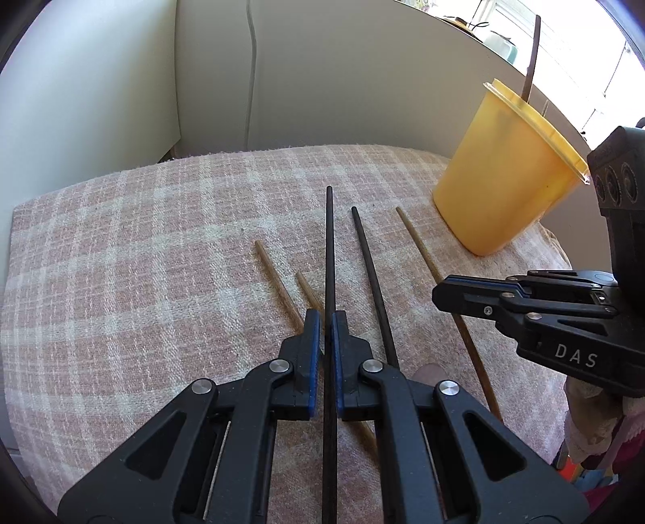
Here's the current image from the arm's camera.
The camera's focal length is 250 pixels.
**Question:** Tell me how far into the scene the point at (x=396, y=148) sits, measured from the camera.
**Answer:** About 273 millimetres.

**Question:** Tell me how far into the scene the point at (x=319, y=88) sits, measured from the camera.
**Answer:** About 299 millimetres.

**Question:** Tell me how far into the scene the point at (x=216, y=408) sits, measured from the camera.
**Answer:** About 63 millimetres.

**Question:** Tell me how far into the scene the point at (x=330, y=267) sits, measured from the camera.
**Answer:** About 153 millimetres.

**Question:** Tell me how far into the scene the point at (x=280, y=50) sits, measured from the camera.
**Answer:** About 254 millimetres.

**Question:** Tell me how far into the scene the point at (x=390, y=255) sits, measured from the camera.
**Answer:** About 182 millimetres.

